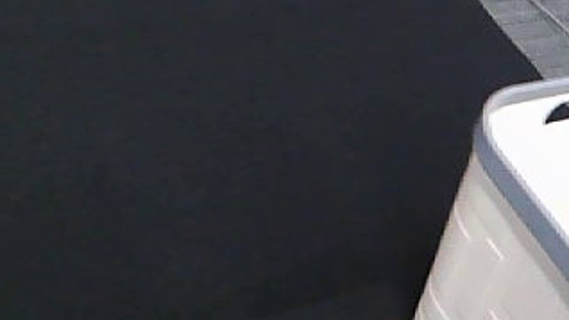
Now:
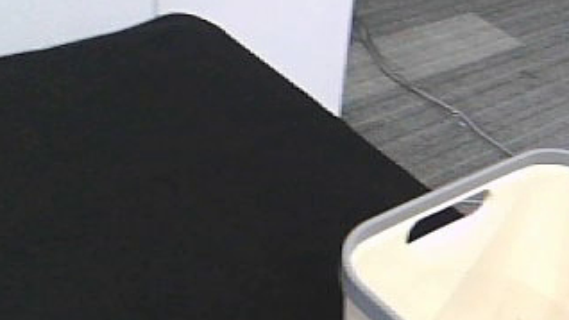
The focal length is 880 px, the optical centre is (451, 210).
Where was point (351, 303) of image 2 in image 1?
[479, 165]
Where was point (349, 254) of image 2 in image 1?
[490, 114]
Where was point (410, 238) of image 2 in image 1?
[548, 119]
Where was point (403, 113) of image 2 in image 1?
[512, 19]
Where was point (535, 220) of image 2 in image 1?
out of view
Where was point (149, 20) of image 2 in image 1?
out of view
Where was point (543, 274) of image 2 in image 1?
out of view
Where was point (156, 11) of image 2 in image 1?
out of view
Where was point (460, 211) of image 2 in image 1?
out of view
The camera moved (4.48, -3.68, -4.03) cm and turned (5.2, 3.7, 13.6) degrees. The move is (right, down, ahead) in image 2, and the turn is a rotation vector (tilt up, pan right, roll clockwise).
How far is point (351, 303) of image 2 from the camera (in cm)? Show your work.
Same point in image 1: (479, 165)
Lens distortion: small
Corrected for the turn = (479, 165) rotated by (-5.2, -3.7, -13.6) degrees = (421, 246)
Shift in x = 421 − 351 = 70 px
Pixels from centre = 421 − 451 = -30 px
Depth = (focal length × move right − pixels from centre × move ahead) / shift = (880 × 4.48 − (-30) × (-4.03)) / 70 = (3942.4 − 120.9) / 70 = 3821.5 / 70 = 54.6 cm
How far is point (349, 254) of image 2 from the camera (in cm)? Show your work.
Same point in image 1: (490, 114)
Lens distortion: small
Corrected for the turn = (490, 114) rotated by (-5.2, -3.7, -13.6) degrees = (419, 194)
Shift in x = 419 − 349 = 70 px
Pixels from centre = 419 − 451 = -32 px
Depth = (focal length × move right − pixels from centre × move ahead) / shift = (880 × 4.48 − (-32) × (-4.03)) / 70 = (3942.4 − 128.96) / 70 = 3813.44 / 70 = 54.5 cm
